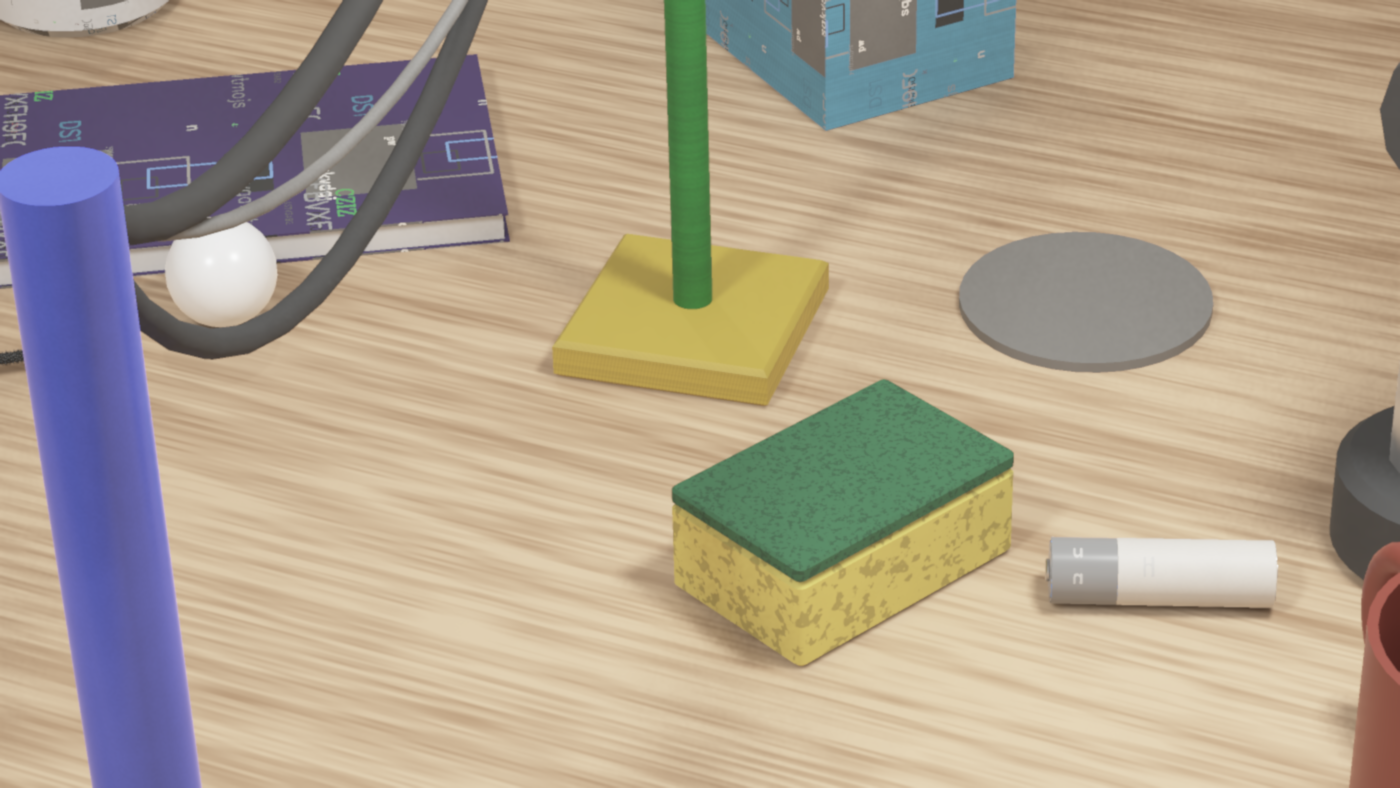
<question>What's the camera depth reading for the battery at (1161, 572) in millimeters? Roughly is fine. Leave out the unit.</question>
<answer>1025</answer>
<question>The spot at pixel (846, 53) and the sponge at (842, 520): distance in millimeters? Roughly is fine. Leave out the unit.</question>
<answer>326</answer>
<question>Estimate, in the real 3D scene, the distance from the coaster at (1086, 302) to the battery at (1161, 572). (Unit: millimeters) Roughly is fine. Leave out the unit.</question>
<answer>182</answer>
